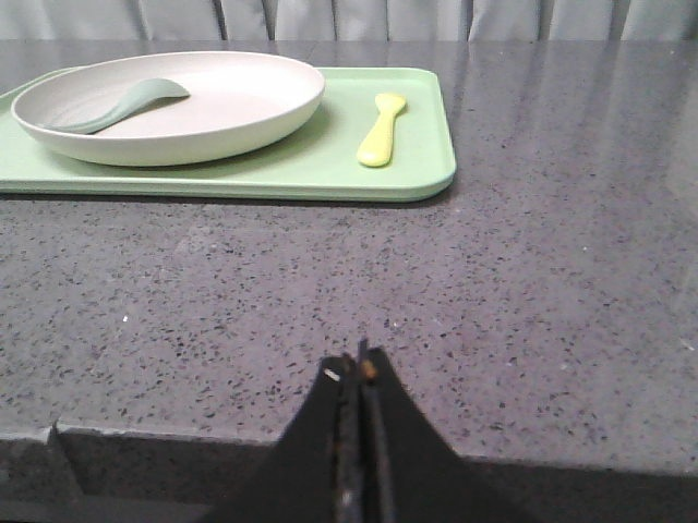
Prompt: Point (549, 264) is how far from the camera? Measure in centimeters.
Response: Around 25.9 centimeters.

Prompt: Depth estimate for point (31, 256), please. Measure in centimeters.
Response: Around 27.4 centimeters.

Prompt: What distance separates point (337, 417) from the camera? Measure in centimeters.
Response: Around 8.6 centimeters.

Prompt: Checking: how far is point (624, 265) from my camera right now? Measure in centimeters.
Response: Around 25.7 centimeters.

